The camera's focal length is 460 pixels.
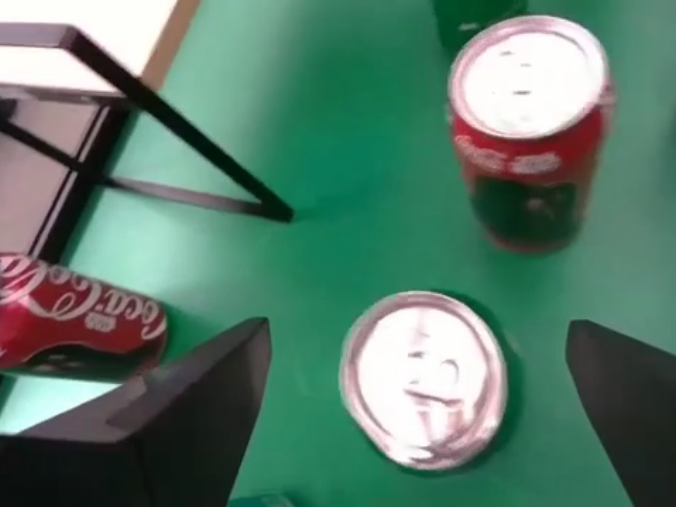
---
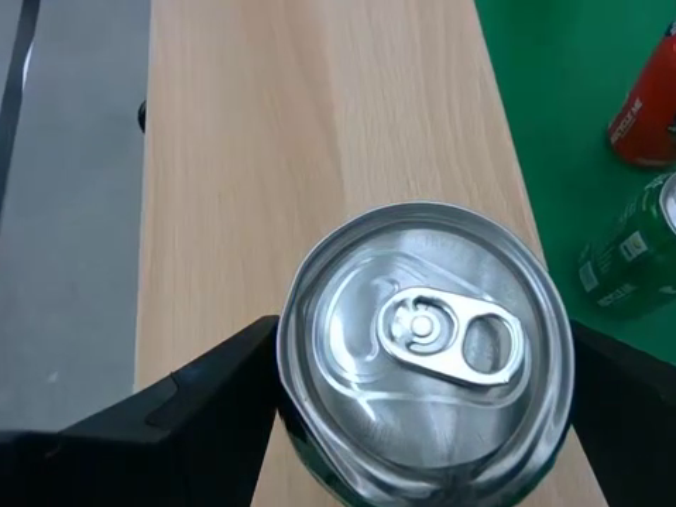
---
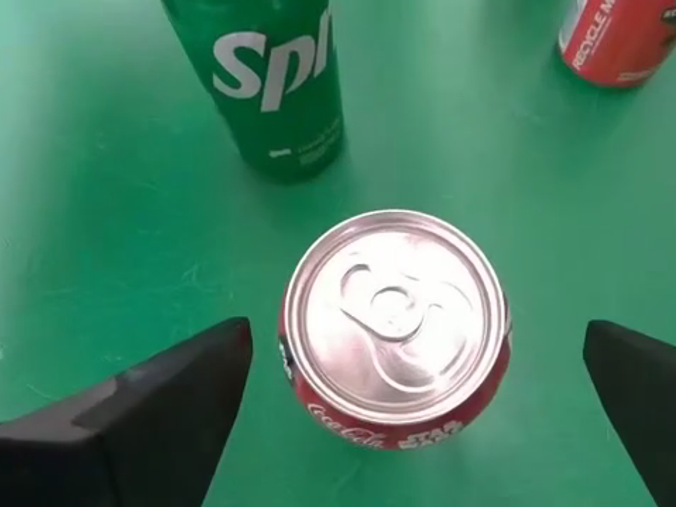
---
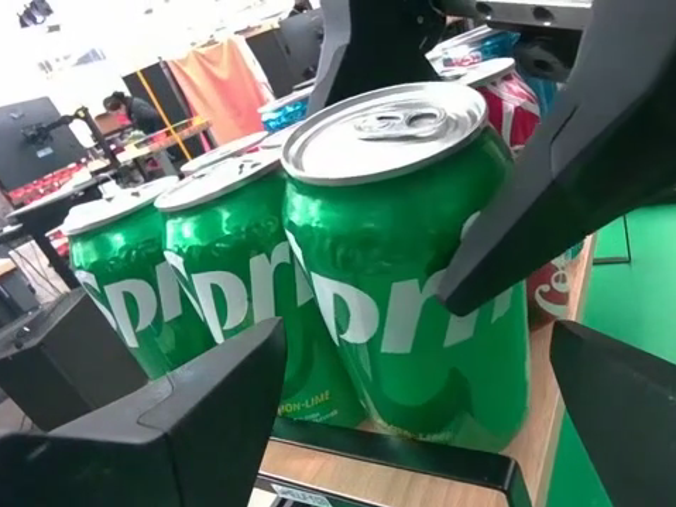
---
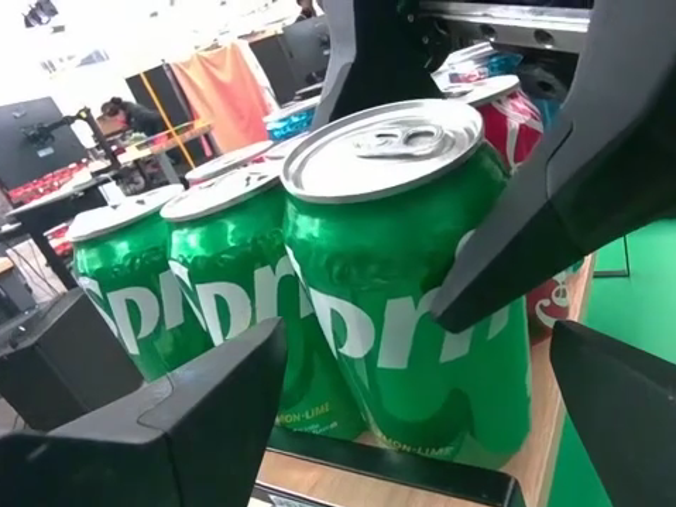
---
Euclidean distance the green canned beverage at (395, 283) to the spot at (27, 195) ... 3111 millimetres.
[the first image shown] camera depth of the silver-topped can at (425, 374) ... 146 millimetres.
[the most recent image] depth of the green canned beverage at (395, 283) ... 115 millimetres.
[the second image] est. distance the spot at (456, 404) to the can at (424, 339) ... 12 millimetres.
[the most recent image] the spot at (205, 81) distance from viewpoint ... 4853 millimetres.
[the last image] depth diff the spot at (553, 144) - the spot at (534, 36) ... -29 millimetres.
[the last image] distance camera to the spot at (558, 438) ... 177 millimetres.
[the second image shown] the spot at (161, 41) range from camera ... 285 millimetres.
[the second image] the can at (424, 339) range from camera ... 80 millimetres.
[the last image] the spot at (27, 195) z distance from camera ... 2680 millimetres.
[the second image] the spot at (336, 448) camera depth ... 77 millimetres.
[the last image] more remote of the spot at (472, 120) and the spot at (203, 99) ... The spot at (203, 99).
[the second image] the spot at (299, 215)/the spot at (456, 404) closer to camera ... The spot at (456, 404).
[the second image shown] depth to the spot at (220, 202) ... 242 millimetres.
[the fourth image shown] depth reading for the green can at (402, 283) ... 117 millimetres.
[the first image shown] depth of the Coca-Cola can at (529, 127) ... 158 millimetres.
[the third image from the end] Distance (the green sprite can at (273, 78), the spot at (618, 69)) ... 202 millimetres.
